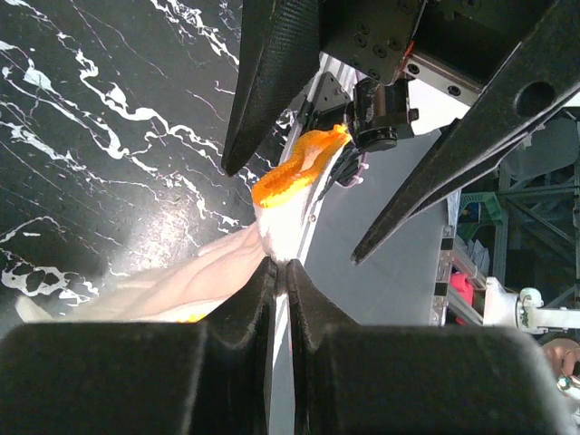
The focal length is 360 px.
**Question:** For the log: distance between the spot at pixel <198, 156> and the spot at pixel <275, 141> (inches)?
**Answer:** 4.9

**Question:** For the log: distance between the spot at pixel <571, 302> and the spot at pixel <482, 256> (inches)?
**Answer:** 31.8

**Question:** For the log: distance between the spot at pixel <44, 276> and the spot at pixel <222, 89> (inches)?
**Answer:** 10.4

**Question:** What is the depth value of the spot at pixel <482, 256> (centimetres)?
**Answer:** 310.2

